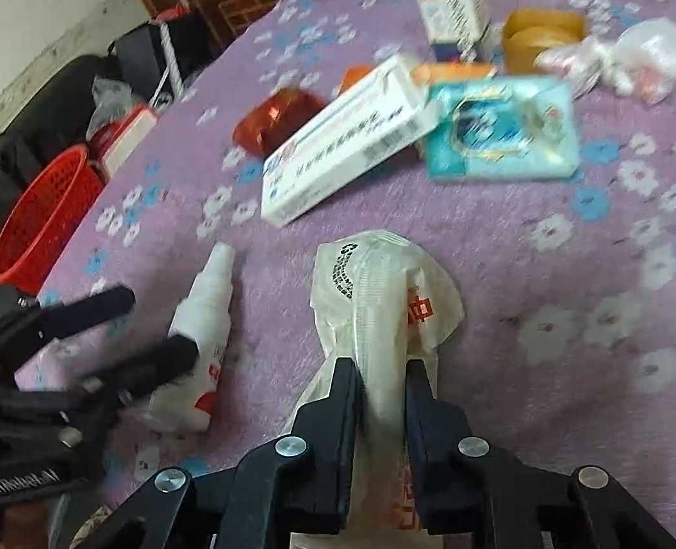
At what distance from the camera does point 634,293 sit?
0.129 meters

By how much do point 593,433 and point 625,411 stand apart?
15mm

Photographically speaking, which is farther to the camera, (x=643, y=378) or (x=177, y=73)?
(x=177, y=73)

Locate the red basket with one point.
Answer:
(42, 222)

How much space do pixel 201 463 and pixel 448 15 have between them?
28.9 centimetres

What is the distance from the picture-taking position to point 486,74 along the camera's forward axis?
0.681ft

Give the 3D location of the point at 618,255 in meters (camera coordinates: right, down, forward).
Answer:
(0.122, -0.008, 0.141)

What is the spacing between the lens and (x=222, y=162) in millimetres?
304

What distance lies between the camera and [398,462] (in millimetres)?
100

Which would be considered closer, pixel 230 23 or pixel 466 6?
pixel 466 6

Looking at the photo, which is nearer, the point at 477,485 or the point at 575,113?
the point at 477,485

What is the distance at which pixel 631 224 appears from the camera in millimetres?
145

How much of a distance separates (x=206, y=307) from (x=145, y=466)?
9.3 centimetres

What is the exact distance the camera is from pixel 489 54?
0.229 m

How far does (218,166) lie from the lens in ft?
0.988

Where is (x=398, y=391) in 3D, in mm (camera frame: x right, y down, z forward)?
(16, 32, 104)

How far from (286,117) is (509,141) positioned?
0.160 metres

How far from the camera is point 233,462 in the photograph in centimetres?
15.7
